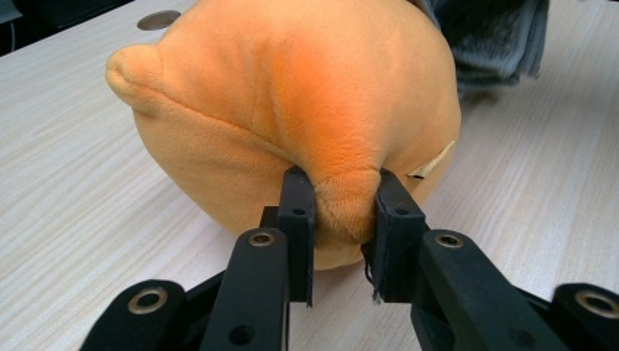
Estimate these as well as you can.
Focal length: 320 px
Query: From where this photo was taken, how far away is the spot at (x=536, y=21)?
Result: 161 millimetres
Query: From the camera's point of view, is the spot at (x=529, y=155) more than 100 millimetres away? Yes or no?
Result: yes
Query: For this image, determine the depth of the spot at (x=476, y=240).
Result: 156 millimetres
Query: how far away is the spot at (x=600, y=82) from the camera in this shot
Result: 229 millimetres
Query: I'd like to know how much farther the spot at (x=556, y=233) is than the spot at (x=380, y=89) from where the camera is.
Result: 73 millimetres
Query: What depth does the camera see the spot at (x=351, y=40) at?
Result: 94 millimetres
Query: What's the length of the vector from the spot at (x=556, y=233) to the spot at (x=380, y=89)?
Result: 137 millimetres
